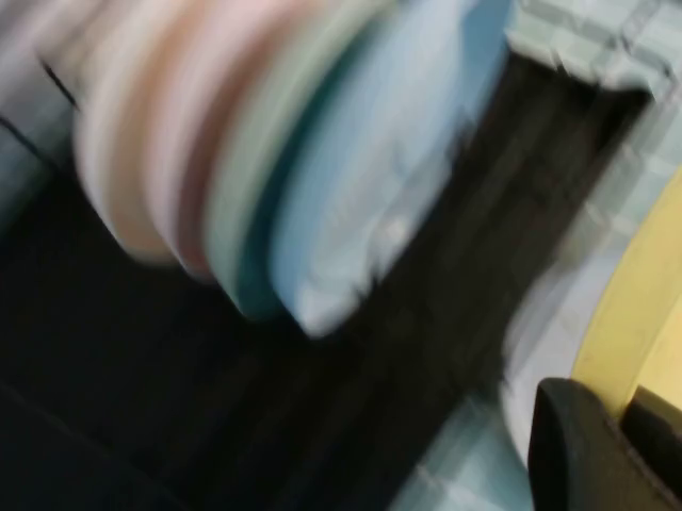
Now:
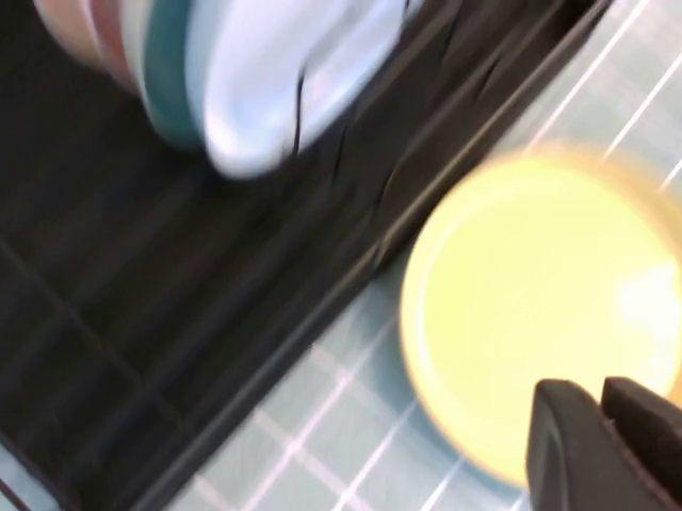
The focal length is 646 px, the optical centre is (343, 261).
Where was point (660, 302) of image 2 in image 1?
out of view
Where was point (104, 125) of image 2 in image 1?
[164, 303]
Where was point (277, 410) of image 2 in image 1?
out of view
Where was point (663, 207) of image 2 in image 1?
out of view
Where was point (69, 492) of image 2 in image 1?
out of view
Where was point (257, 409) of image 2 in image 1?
out of view
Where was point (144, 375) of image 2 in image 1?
out of view
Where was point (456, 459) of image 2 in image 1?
out of view
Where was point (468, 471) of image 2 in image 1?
out of view
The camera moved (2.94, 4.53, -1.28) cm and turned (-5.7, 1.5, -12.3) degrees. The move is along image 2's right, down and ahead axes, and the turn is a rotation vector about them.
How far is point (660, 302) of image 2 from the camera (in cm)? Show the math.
In image 1: out of view, so can't triangulate
Depth by eye ≈ 40.0 cm
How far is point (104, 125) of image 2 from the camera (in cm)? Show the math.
In image 1: (164, 303)
Lens distortion: small
Without the rotation = (164, 303) rotated by (5.7, -1.5, 12.3) degrees = (148, 198)
Disparity in y = 198 − 125 = 73 px
Pixels from centre = 198 − 261 = -63 px
Depth = (focal length × move down − pixels from centre × move ahead) / disparity = (646 × 4.53 − (-63) × (-1.28)) / 73 = (2926.38 − 80.64) / 73 = 2845.74 / 73 = 39.0 cm
